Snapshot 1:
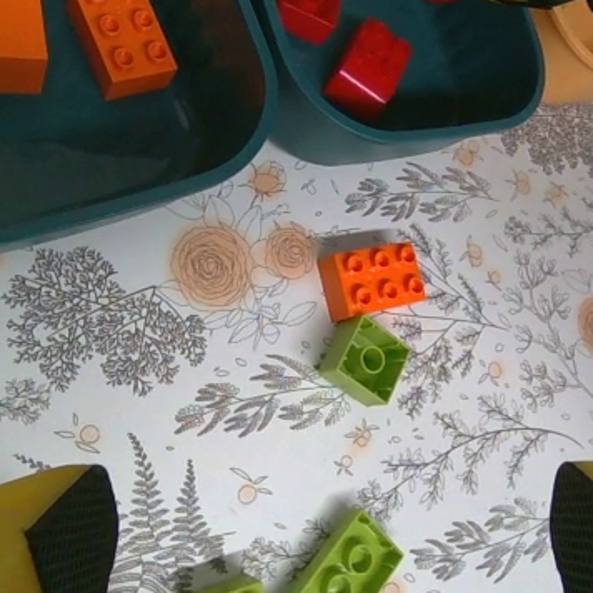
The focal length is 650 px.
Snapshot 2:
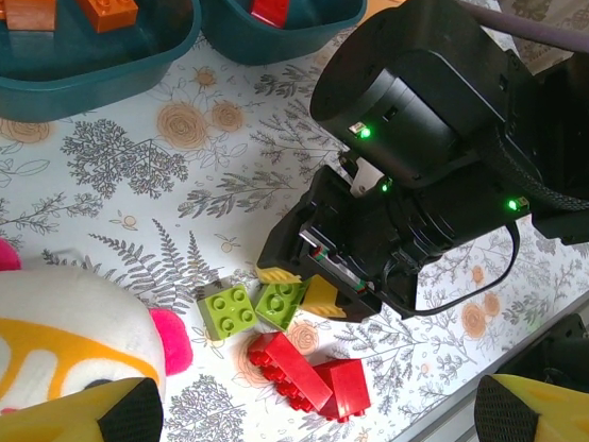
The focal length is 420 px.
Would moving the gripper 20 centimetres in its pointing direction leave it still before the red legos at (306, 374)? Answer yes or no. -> no
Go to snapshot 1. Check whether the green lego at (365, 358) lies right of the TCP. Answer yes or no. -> yes
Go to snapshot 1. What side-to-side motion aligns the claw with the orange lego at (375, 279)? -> 2.5 centimetres to the right
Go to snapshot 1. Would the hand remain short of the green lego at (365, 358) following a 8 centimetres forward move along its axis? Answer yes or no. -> yes
